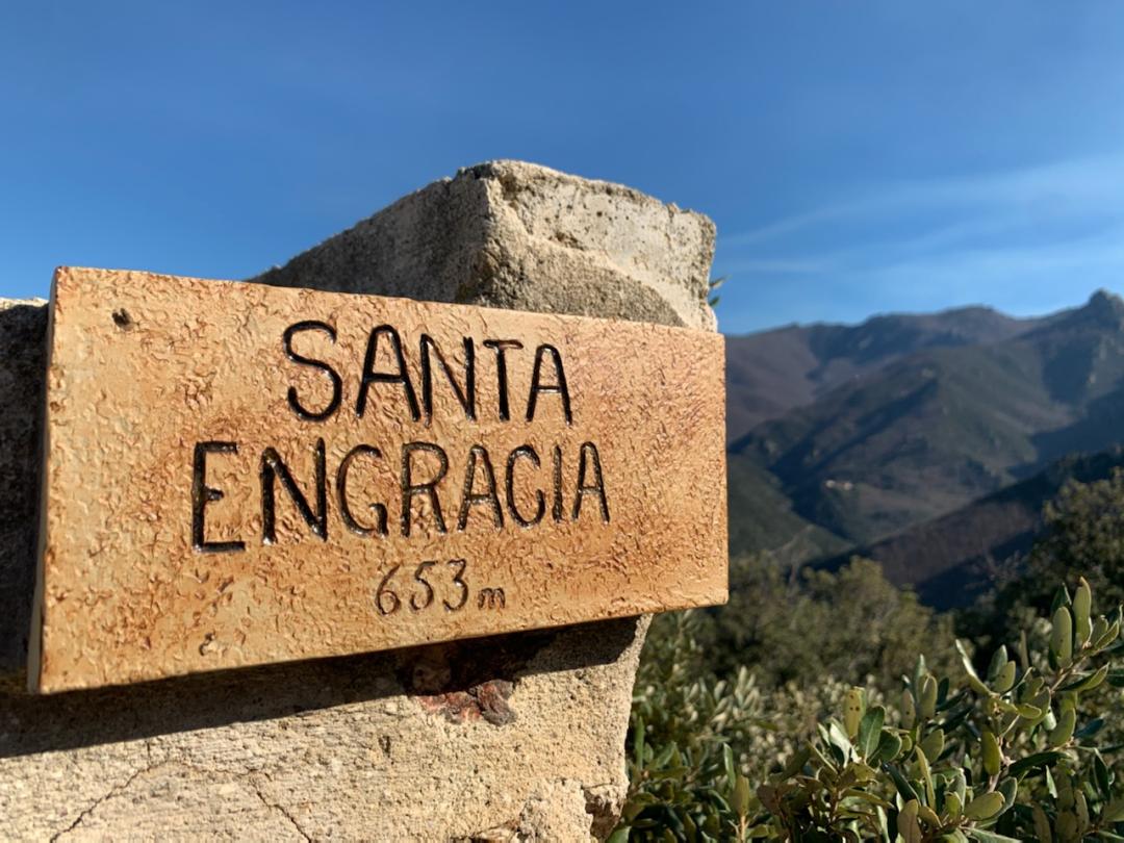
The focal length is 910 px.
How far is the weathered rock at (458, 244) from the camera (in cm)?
49.3
